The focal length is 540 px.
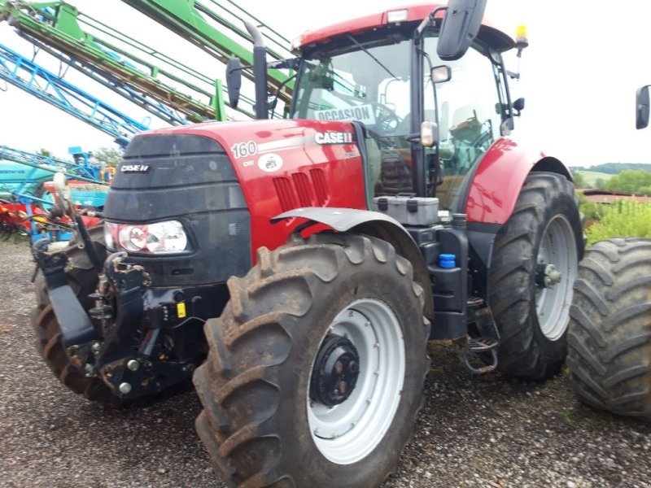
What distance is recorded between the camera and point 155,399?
11.3ft

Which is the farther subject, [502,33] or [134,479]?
[502,33]

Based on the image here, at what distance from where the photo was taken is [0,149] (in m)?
12.2

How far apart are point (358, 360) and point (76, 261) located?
1.78 m

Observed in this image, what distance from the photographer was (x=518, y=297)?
3322 millimetres

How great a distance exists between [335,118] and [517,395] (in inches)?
85.4

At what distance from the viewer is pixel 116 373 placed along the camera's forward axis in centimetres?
242

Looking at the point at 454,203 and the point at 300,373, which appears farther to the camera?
the point at 454,203

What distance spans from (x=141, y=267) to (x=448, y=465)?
70.0 inches

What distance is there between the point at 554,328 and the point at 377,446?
81.3 inches

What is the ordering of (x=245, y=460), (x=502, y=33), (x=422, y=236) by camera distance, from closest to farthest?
(x=245, y=460) < (x=422, y=236) < (x=502, y=33)

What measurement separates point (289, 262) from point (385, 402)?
936 millimetres

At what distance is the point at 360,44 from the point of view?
11.2ft

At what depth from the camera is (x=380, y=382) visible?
2662 millimetres

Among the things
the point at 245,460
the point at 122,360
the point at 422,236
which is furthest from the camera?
the point at 422,236

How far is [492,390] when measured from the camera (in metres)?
3.55

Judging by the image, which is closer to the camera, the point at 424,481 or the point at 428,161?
the point at 424,481

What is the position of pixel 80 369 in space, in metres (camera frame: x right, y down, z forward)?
(-1.21, 0.62, 2.65)

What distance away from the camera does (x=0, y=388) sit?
12.1ft

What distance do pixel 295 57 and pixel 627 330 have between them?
2758 mm

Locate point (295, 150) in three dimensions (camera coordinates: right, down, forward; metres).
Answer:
(-0.16, -0.50, 2.87)

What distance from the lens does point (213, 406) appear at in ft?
6.60

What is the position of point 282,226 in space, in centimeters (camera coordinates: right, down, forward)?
(-22, -9, 275)
